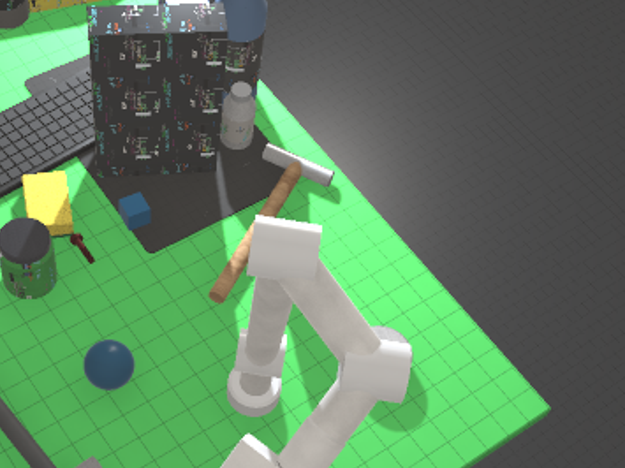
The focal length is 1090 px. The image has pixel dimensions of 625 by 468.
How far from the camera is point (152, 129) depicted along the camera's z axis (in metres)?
1.551

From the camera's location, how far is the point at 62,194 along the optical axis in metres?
1.556

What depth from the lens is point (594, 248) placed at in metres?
2.451

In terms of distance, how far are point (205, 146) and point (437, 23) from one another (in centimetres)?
135.1

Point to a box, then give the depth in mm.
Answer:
(157, 87), 1483 mm

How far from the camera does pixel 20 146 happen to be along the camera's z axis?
1612 millimetres

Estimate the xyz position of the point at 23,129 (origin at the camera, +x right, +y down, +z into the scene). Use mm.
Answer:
(-433, -156, 1632)

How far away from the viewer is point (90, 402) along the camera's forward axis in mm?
1408

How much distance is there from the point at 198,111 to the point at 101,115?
0.441 ft

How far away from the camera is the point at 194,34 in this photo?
1416 millimetres

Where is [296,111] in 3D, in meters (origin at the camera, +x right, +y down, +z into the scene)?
(-0.038, -0.284, 2.573)

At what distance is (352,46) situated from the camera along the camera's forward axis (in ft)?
8.920

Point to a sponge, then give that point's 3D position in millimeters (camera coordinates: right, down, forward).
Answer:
(50, 201), at (-374, -46, 1546)

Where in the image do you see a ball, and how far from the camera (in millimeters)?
(108, 365), 1374 millimeters

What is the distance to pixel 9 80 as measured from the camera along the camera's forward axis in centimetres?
171.0
